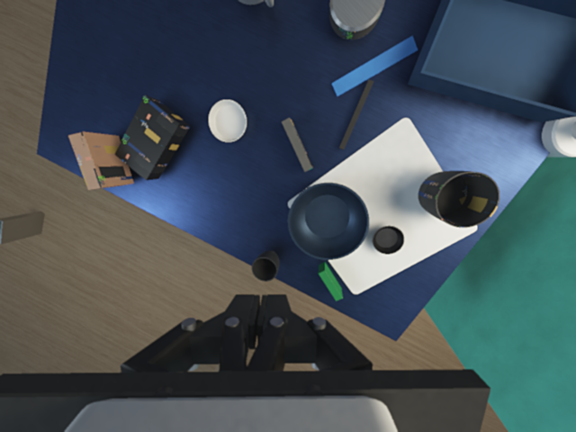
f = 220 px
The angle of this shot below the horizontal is 74 degrees.
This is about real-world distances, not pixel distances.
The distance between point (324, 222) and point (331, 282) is 12.5 cm.
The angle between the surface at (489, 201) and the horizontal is 89 degrees.
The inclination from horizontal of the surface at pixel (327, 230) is 0 degrees.
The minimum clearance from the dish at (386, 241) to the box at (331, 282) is 10.8 cm.
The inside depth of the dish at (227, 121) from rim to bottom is 1.6 cm.
